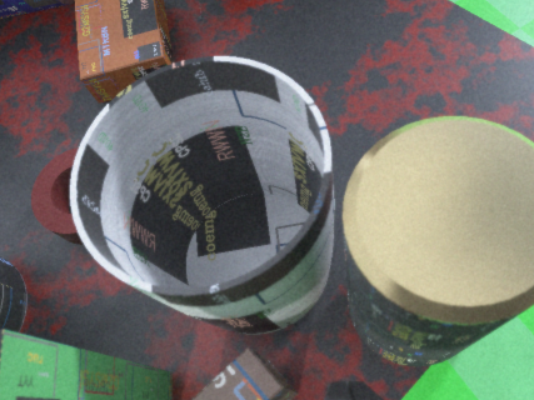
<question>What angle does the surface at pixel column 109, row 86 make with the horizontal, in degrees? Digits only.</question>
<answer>90</answer>
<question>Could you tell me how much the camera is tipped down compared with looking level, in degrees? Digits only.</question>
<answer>63</answer>
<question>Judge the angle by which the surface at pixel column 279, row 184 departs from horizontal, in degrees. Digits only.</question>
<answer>85</answer>
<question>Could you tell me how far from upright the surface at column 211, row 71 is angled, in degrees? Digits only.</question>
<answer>0</answer>
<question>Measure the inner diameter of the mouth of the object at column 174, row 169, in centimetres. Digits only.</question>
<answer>8.9</answer>
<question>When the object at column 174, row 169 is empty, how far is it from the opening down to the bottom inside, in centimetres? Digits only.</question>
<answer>10.4</answer>
